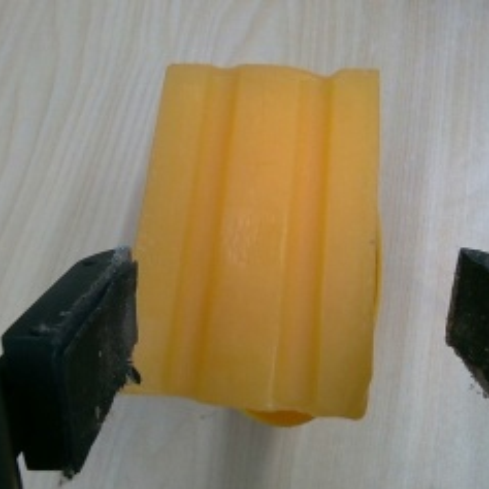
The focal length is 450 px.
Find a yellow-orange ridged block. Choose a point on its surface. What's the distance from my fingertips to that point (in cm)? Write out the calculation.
Where the fingertips would meet: pixel (292, 277), depth ≈ 11.4 cm
Yellow-orange ridged block: pixel (258, 240), depth ≈ 12.8 cm
Ahead = object depth − fingertip depth = 12.8 − 11.4 = 1.4 cm
Right of the fingertips ≈ -0.8 cm
Down from the fingertips ≈ -1.0 cm
Distance = √(ahead² + right² + down²) = √(1.4² + (-0.8)² + (-1.0)²) = 1.9 cm
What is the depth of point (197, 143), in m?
0.139
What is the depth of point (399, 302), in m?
0.207
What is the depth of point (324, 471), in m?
0.189
